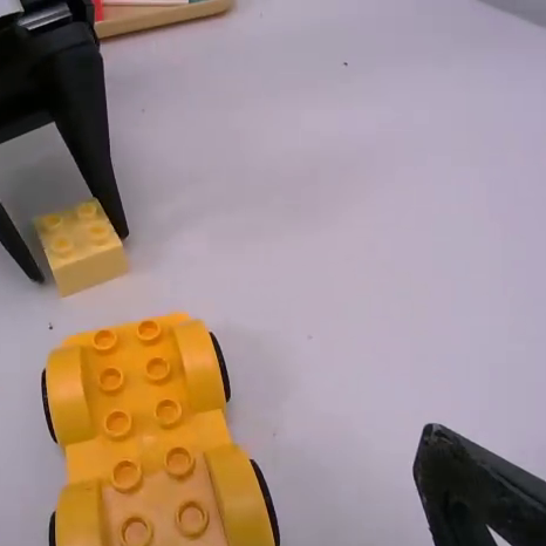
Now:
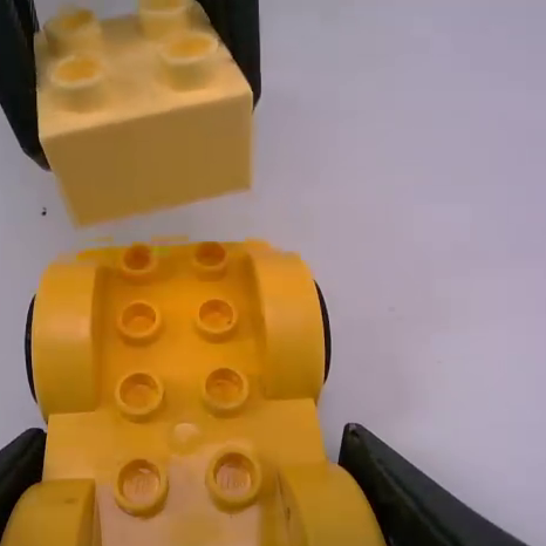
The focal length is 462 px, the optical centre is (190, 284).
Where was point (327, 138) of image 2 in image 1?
[236, 216]
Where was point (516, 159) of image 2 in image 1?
[367, 201]
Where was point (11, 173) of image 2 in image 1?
[11, 302]
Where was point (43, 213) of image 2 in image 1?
[50, 328]
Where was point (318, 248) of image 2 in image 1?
[250, 304]
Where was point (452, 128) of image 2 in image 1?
[321, 186]
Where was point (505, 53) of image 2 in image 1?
[345, 116]
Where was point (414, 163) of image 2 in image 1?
[300, 221]
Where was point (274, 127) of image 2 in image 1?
[196, 215]
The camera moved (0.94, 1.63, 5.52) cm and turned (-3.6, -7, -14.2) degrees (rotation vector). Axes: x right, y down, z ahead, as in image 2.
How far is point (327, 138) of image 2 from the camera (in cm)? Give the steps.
Match in image 1: (236, 216)
Lens distortion: small
Corrected for the turn = (236, 216) rotated by (3.6, 7, 14.2) degrees = (314, 205)
Parallax in y = 205 - 138 = 67 px
Pixels from centre = 205 - 284 = -79 px
Depth = (focal length * move down - pixels from centre * move ahead) / parallax = (462 * 1.63 - (-79) * 5.52) / 67 = (753.06 - (-436.08)) / 67 = 1189.14 / 67 = 17.7 cm
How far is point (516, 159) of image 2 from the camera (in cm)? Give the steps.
Match in image 1: (367, 201)
Lens distortion: small
Corrected for the turn = (367, 201) rotated by (3.6, 7, 14.2) degrees = (457, 222)
Parallax in y = 222 - 159 = 63 px
Pixels from centre = 222 - 284 = -62 px
Depth = (focal length * move down - pixels from centre * move ahead) / parallax = (462 * 1.63 - (-62) * 5.52) / 63 = (753.06 - (-342.24)) / 63 = 1095.3 / 63 = 17.4 cm
